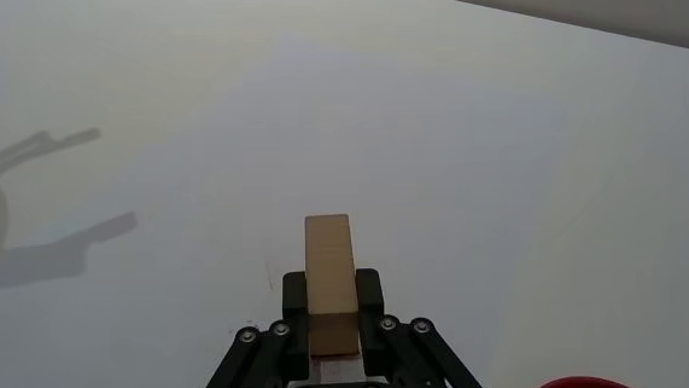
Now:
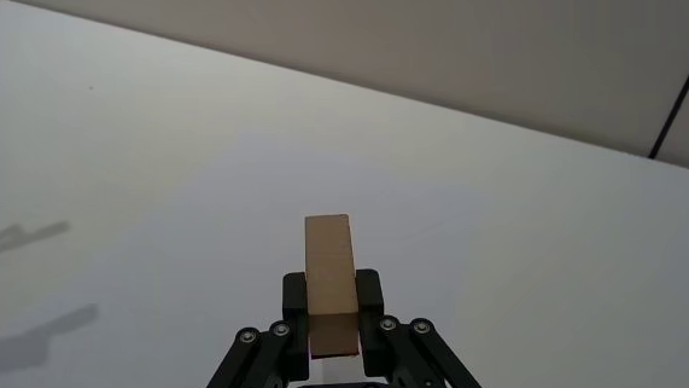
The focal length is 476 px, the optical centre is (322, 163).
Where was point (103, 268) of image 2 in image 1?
[137, 175]
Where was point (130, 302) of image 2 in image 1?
[169, 209]
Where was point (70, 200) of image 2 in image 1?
[98, 107]
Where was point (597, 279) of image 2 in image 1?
out of view
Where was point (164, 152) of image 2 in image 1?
[196, 58]
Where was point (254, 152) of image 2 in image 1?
[294, 56]
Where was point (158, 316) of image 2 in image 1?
[200, 223]
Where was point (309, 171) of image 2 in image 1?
[357, 74]
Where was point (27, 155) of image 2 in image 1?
[49, 63]
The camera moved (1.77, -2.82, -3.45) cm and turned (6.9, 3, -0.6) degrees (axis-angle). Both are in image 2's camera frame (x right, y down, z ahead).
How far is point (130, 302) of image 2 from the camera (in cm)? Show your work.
Match in image 1: (169, 209)
Lens distortion: small
Without the rotation = (169, 209) rotated by (-6.9, -3, 0.6) degrees = (137, 267)
Parallax in y = 267 - 302 = -35 px
Pixels from centre = 267 - 163 = 104 px
Depth = (focal length * move down - pixels from centre * move ahead) / parallax = (476 * (-2.82) - 104 * (-3.45)) / (-35) = (-1342.32 - (-358.8)) / (-35) = -983.52 / (-35) = 28.1 cm
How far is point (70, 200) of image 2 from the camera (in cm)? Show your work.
Match in image 1: (98, 107)
Lens distortion: small
Without the rotation = (98, 107) rotated by (-6.9, -3, 0.6) degrees = (69, 161)
Parallax in y = 161 - 200 = -39 px
Pixels from centre = 161 - 163 = -2 px
Depth = (focal length * move down - pixels from centre * move ahead) / parallax = (476 * (-2.82) - (-2) * (-3.45)) / (-39) = (-1342.32 - 6.9) / (-39) = -1349.22 / (-39) = 34.6 cm
